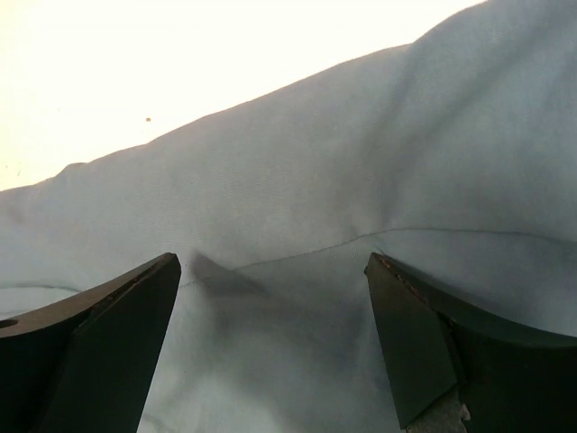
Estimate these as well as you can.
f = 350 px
closer: the point at (217, 84) or the point at (106, 78): the point at (217, 84)
the point at (48, 356) compared to the point at (176, 372), nearer: the point at (48, 356)
real distance the point at (48, 356) to the point at (35, 52): 0.267 m
proximity winner the point at (118, 351) vs the point at (483, 116): the point at (118, 351)
depth to the point at (35, 52): 0.247 m
